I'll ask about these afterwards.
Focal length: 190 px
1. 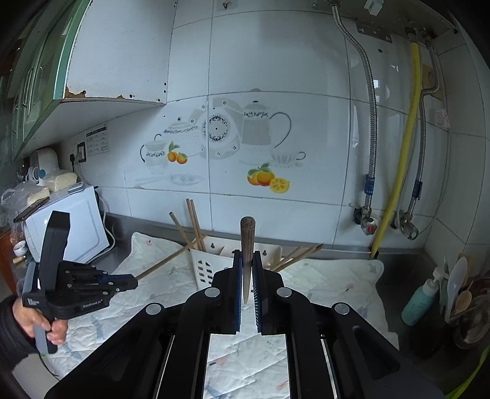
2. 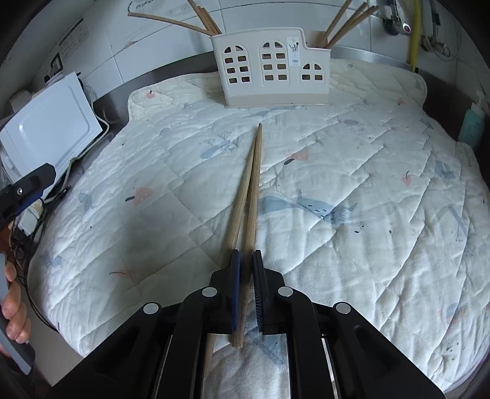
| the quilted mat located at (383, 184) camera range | 14.6 cm |
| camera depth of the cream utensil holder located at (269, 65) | 23.6 cm |
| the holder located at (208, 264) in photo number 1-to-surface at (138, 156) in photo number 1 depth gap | 11.4 cm |
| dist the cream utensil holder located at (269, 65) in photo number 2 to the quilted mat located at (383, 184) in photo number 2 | 24.2 cm |
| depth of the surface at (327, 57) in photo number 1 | 29.1 cm |
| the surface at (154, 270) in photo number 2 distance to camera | 13.2 cm |
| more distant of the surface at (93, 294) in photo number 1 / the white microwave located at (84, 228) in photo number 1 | the white microwave located at (84, 228) in photo number 1 |
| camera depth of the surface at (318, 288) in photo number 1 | 44.7 cm |
